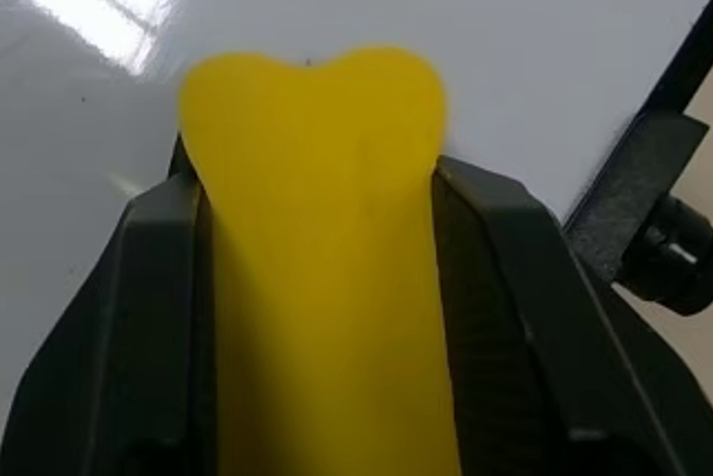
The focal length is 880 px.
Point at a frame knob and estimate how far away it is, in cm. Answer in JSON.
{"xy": [680, 246], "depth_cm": 10.8}
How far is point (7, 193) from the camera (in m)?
0.113
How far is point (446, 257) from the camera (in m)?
0.089
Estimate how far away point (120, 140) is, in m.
0.114
